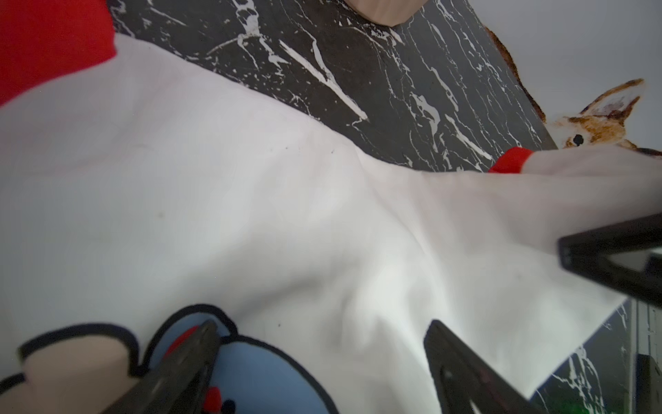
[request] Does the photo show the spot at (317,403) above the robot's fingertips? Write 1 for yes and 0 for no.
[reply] 0.
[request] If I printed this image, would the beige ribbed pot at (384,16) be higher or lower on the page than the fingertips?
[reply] Higher.
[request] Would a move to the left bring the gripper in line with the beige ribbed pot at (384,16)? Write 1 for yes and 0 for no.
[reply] 0
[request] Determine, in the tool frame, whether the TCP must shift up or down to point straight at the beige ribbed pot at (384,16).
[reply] Up.
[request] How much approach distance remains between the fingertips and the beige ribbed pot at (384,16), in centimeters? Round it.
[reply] 19 centimeters.
